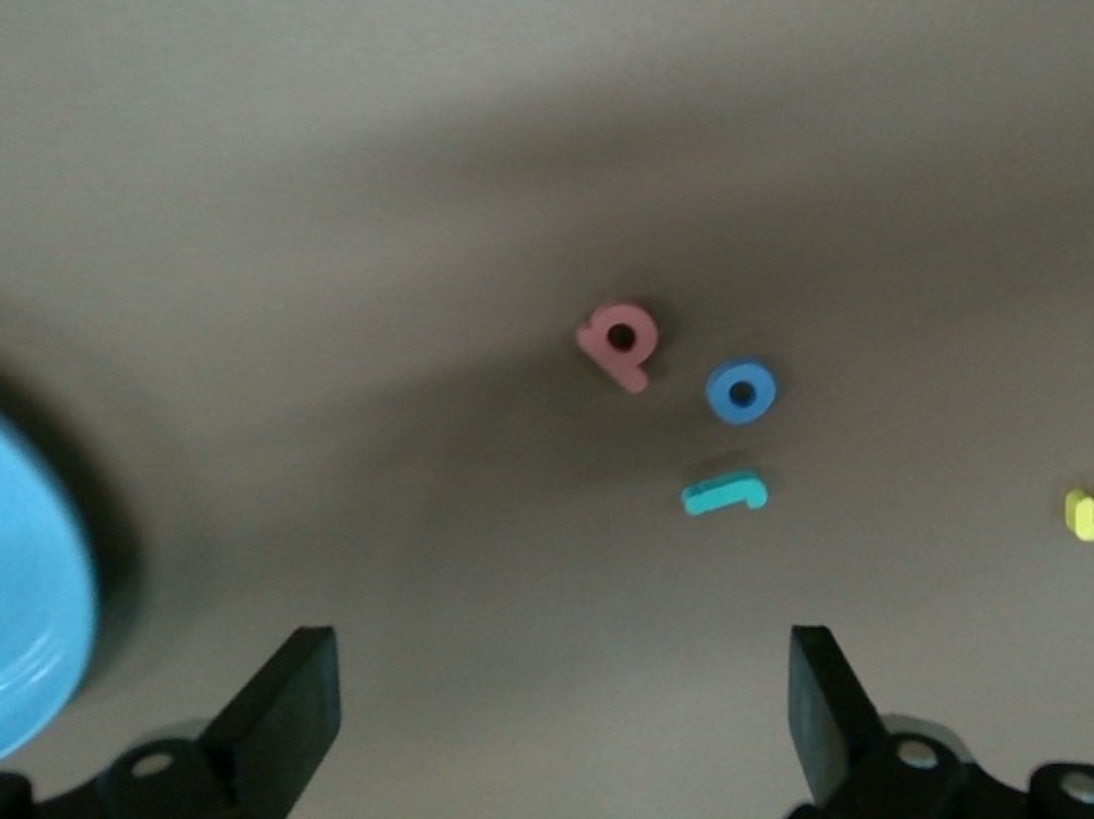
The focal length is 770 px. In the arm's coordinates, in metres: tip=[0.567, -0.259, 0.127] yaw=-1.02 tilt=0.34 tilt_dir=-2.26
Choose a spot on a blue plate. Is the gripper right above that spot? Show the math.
Blue plate: at (36, 571)
Spot straight below the gripper: (543, 379)
Gap right in the picture ≈ -0.189 m
Gap up in the picture ≈ -0.057 m
Picture right, in the arm's axes = (cos(yaw), sin(yaw)) = (cos(-1.02), sin(-1.02)) = (0.523, -0.852)
Picture up, in the arm's axes = (-sin(yaw), cos(yaw)) = (0.852, 0.523)
Move = gap right * picture right + gap up * picture up = -0.189 * (0.523, -0.852) + (-0.057) * (0.852, 0.523) = (-0.147, 0.131) m
New position = tip + move = (0.567, -0.259) + (-0.147, 0.131) = (0.420, -0.128) m
Length of the move = sqrt((-0.147)^2 + 0.131^2) = 0.197 m
Lined up (within 0.02 m)? 0.197 >= 0.02, so no
